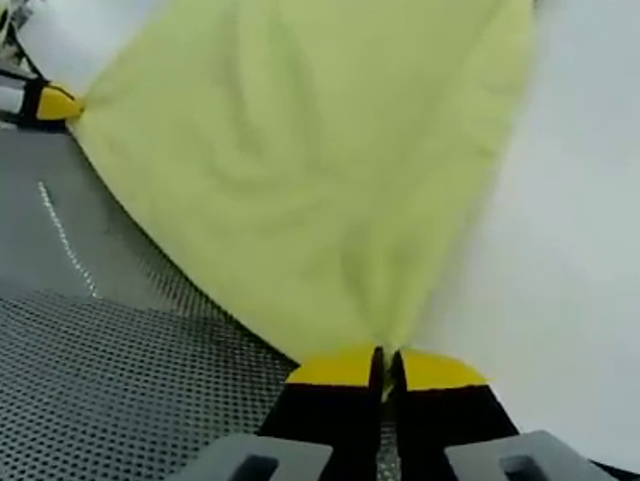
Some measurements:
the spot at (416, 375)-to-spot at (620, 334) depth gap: 2 centimeters
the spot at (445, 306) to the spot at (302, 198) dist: 9 centimeters
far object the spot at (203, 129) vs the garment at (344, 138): the spot at (203, 129)
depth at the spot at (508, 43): 15 centimeters
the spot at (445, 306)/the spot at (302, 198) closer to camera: the spot at (445, 306)
